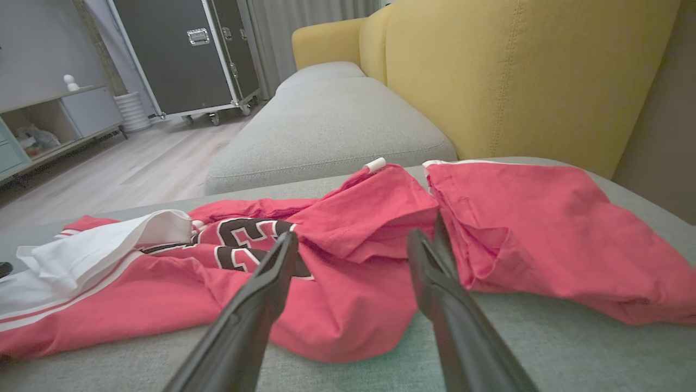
**How far away does the jersey at x=348, y=315 sit from the point where this was shot in cm?**
about 14.2 centimeters

**From where this photo was taken, how far away is the point at x=560, y=16 in cm?**
about 38.1 centimeters

**distance from camera to the point at x=213, y=86 in cm?**
about 224.1 centimeters

**How much more depth does the point at x=272, y=13 have than the point at x=538, y=100 in cm?**
about 240.8 centimeters

**At what distance from the camera does the point at x=584, y=265 appear in cm?**
about 15.7 centimeters

**How far off is the point at x=323, y=355 from whoever took this picture in cm?**
about 14.7 centimeters

**Please tell me the depth of the point at x=289, y=331 as seen from the camera. Use cm.**
about 15.9 centimeters

